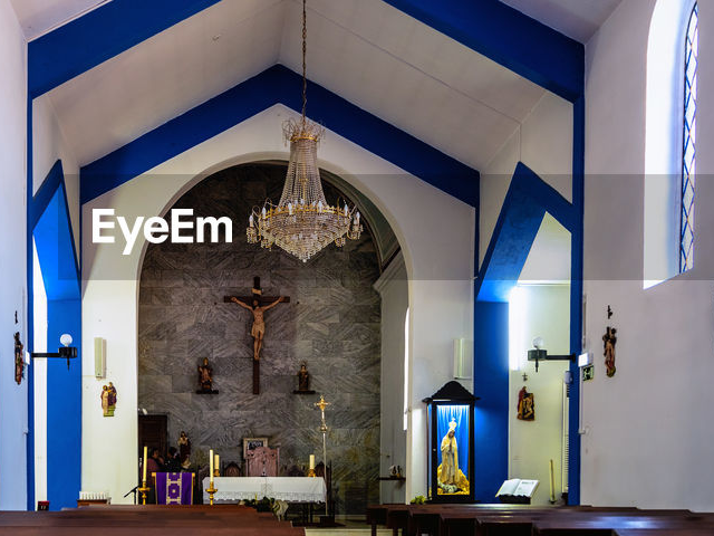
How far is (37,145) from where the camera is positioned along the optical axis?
10.1 metres

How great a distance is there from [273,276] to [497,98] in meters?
7.16

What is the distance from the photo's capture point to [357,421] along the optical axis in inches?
705

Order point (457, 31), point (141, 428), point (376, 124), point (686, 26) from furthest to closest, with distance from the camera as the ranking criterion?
point (141, 428) > point (376, 124) > point (457, 31) > point (686, 26)

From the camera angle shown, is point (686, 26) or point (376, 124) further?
point (376, 124)

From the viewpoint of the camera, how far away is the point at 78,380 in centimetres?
1330

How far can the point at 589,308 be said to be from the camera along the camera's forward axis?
9.66 m

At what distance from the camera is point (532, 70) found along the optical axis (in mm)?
9793

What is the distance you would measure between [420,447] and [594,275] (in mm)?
5069

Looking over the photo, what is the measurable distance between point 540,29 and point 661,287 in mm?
2799

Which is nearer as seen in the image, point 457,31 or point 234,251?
point 457,31

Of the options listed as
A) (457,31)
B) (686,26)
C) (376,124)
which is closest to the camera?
(686,26)

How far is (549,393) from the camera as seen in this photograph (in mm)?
15590

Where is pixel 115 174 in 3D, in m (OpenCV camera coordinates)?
(-2.73, -1.05, 13.54)

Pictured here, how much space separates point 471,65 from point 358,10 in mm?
1139

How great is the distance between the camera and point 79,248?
13.4m

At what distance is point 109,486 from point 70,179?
363 cm

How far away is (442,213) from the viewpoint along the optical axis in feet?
46.3

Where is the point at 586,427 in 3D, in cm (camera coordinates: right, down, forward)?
(179, 124, 970)

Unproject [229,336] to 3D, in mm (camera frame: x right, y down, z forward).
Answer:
(-1874, 1006, 17754)

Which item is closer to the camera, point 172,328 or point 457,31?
point 457,31

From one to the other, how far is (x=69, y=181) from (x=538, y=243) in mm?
5215

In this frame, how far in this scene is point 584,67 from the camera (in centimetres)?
979
